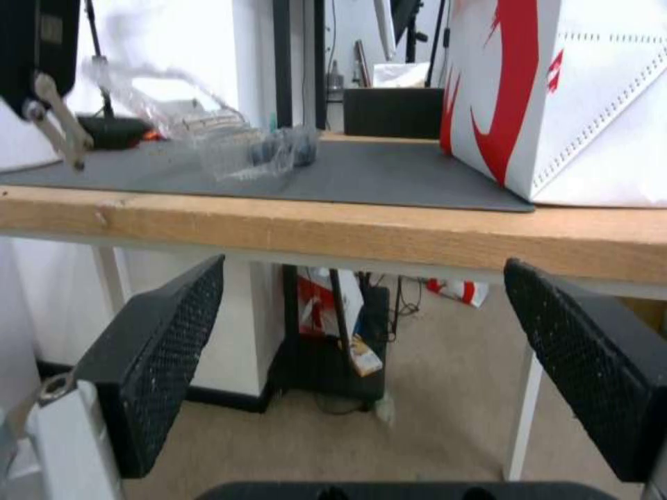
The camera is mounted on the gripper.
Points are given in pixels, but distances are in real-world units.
The distance from the spot at pixel (284, 426) to the spot at pixel (276, 44) is 94 centimetres.
In camera coordinates, the spot at pixel (451, 128) has a depth of 47 centimetres.
Out of the spot at pixel (601, 207) and the spot at pixel (284, 426), closest to the camera is the spot at pixel (601, 207).
The spot at pixel (601, 207) and the spot at pixel (451, 128) are 22 centimetres apart.
The estimated depth of the spot at pixel (85, 432) from the camera is 6 centimetres.
The photo places the spot at pixel (276, 44) at a depth of 102 centimetres.
